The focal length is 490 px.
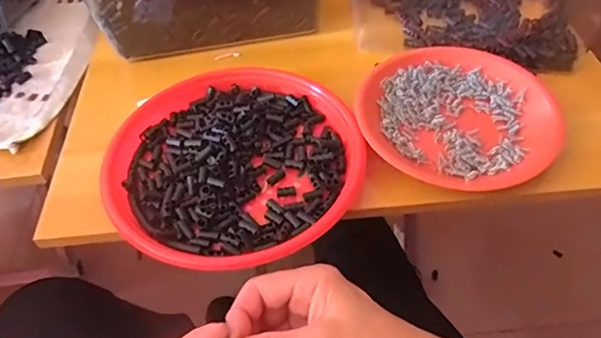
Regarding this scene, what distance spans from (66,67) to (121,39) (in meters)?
0.082

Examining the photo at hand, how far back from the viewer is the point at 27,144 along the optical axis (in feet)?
1.675

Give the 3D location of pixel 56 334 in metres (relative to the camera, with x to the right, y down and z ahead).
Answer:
(-0.258, 0.175, 0.523)

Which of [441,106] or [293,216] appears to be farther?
[441,106]

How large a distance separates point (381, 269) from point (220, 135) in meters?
0.271

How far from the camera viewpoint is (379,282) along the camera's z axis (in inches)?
23.96

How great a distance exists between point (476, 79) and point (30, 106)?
49.2 centimetres

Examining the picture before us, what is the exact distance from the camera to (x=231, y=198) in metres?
0.444

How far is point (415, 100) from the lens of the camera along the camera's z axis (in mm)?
515

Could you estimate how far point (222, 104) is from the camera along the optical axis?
0.516 metres

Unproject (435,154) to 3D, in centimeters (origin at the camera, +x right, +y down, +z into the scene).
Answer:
(13.3, -1.4, 48.1)

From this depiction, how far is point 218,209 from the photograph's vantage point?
0.433 metres

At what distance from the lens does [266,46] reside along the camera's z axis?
594 mm

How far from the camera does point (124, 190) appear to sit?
0.453 metres

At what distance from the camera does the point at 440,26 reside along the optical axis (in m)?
0.596

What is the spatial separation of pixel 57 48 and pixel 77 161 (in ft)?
0.592

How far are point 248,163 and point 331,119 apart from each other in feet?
0.325

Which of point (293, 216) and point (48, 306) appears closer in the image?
point (293, 216)

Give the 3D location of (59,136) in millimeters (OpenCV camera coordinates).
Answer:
(-256, -35, 523)

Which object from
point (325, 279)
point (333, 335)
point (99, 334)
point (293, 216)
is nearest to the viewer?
point (333, 335)

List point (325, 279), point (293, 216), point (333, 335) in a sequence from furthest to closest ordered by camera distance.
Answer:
point (293, 216) > point (325, 279) > point (333, 335)

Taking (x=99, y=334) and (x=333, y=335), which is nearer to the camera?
(x=333, y=335)

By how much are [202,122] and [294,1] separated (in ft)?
0.600
